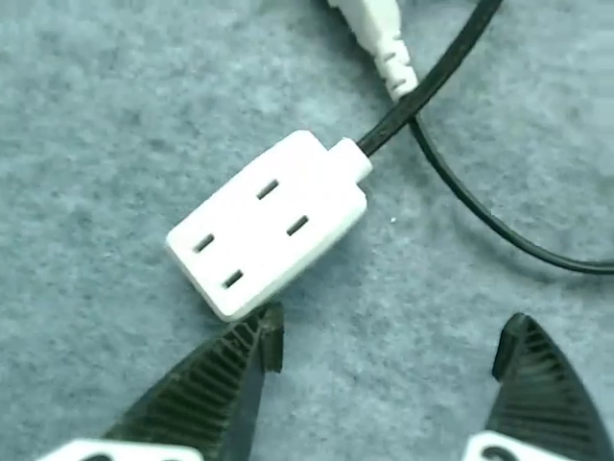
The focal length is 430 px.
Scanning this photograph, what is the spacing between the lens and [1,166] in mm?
130

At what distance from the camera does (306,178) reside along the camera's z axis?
10.7 centimetres

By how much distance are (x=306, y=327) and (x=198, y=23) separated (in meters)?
0.096

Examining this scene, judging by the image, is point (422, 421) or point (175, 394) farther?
point (422, 421)

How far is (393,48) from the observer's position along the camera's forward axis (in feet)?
0.387

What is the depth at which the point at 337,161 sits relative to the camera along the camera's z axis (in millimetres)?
108

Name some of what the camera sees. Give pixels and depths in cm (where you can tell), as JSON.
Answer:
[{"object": "outlet socket", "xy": [270, 226], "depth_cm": 10.7}, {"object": "cords", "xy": [436, 72]}]

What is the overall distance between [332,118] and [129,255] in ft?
0.241

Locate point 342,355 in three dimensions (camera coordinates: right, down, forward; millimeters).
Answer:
(8, 37, 129)

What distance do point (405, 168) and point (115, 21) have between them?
0.098m

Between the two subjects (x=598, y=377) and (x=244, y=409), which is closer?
(x=244, y=409)

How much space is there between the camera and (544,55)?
129mm

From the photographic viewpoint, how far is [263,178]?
0.355ft

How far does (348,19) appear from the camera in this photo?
0.412 feet

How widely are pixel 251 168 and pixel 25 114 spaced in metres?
0.077

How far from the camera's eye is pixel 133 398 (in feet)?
0.426

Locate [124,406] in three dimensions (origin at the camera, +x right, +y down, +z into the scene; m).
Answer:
(-0.058, 0.052, 0.130)

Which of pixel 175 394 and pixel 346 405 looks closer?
pixel 175 394
